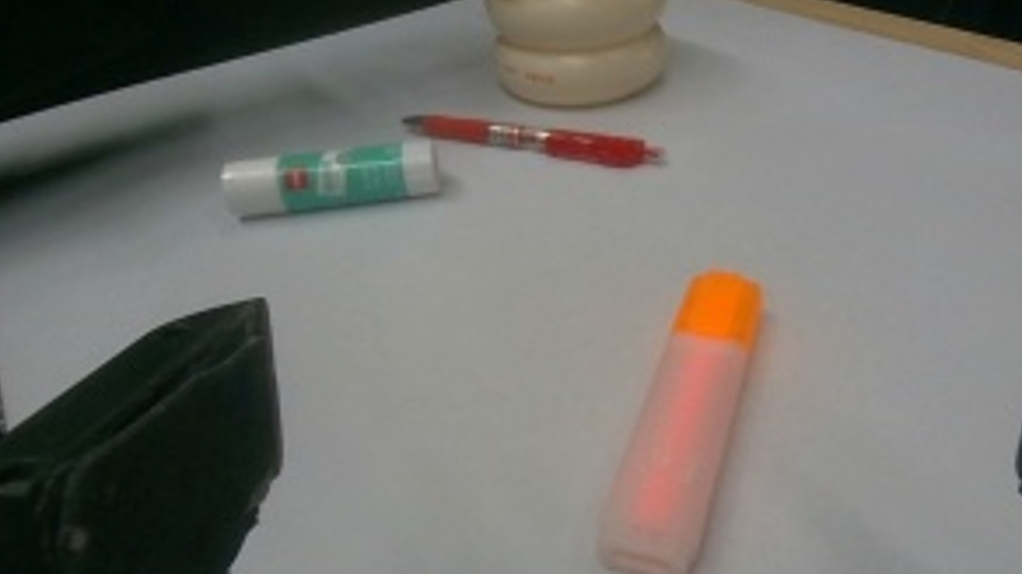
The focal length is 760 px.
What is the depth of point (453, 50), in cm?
52.4
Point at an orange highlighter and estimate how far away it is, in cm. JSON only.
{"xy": [656, 516], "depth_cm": 19.0}
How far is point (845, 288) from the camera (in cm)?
28.0
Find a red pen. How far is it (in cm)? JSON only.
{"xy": [614, 152], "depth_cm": 36.7}
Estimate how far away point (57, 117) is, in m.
0.483
